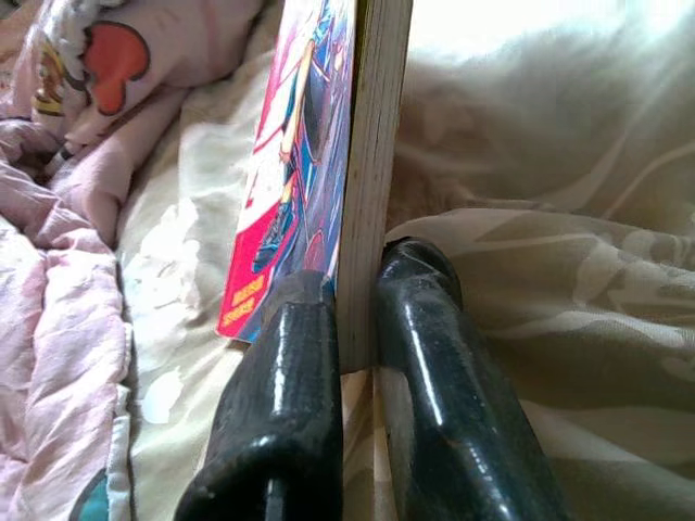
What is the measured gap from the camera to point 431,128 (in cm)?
17.0

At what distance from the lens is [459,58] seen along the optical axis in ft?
0.577

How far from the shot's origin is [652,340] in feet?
0.307

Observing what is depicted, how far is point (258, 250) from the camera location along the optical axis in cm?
19.9

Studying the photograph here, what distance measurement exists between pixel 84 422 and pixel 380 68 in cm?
21.6

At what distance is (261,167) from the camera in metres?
0.228

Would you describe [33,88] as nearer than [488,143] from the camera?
No

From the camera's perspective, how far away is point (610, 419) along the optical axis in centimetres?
9.3

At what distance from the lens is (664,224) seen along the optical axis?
0.113 meters

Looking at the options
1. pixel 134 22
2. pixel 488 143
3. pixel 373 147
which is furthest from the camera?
pixel 134 22

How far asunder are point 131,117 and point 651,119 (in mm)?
359

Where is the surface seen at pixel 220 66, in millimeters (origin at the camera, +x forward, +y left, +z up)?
(351, 101, 153)

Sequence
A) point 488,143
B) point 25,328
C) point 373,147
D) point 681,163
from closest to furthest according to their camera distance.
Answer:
point 373,147 → point 681,163 → point 488,143 → point 25,328

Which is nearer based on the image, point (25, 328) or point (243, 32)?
point (25, 328)

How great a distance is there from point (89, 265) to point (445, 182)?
24.5 centimetres

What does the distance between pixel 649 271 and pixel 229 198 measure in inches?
8.54

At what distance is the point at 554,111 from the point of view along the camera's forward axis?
0.487 ft

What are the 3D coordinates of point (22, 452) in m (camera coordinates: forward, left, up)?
(0.205, 0.152, -0.091)

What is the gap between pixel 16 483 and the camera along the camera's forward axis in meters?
0.200

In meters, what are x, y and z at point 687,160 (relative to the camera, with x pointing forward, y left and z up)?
(0.117, -0.092, 0.026)

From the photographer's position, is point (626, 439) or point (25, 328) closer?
point (626, 439)

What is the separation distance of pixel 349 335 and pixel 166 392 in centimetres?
16.2

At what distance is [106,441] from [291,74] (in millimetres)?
191
